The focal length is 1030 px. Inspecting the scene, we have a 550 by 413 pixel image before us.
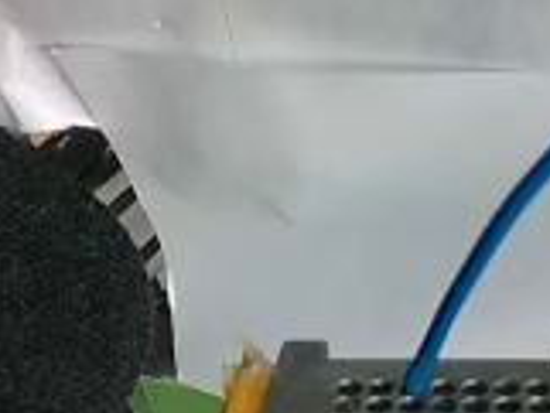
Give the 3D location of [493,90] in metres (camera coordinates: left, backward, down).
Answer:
(-0.066, -0.309, -0.036)

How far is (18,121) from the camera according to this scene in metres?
0.443

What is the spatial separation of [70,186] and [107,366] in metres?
0.080

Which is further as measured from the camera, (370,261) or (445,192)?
(370,261)

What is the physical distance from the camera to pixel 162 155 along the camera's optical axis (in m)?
0.423

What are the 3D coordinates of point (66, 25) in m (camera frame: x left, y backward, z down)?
(0.076, -0.403, -0.067)

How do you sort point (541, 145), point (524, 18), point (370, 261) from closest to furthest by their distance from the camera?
point (524, 18) < point (541, 145) < point (370, 261)

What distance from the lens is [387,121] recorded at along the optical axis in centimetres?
34.2

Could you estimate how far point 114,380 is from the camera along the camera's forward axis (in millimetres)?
433

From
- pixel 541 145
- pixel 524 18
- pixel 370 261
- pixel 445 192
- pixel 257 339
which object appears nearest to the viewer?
pixel 524 18

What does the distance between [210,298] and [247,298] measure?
22 mm

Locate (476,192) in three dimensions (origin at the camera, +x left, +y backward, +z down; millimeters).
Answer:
(-67, -337, -5)

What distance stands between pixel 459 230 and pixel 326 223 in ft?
0.190

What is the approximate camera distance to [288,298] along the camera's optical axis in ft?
1.401

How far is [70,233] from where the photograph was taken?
1.468 ft

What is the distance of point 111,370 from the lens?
1.421ft

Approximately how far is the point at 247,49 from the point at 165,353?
0.181 meters

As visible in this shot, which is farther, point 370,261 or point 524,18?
point 370,261

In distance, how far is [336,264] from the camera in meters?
0.399

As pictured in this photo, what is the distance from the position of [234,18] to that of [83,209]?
0.447ft

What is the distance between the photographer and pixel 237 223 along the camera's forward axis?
42.1 cm

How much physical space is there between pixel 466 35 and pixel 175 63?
122 mm
